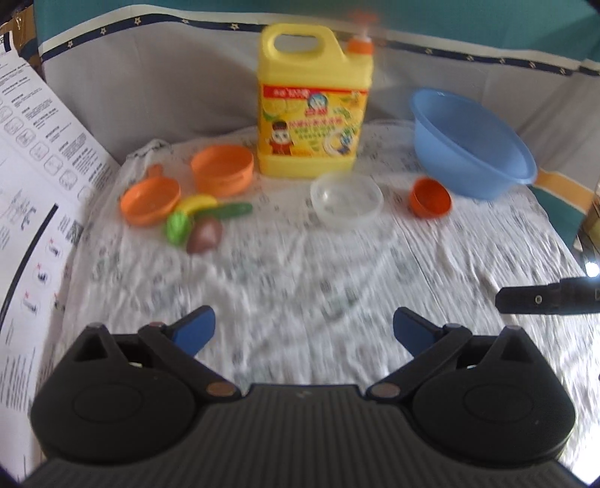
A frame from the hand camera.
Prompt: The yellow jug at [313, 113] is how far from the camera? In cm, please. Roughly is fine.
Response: approx. 34 cm

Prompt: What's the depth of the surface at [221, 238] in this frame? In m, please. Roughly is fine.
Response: approx. 0.33 m

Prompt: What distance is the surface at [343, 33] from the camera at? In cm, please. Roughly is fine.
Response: approx. 40 cm

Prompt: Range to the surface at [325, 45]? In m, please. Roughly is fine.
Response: approx. 0.28 m

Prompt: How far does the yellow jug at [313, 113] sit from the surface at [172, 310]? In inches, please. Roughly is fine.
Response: approx. 12 in

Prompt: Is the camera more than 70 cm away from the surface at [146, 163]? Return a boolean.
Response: false

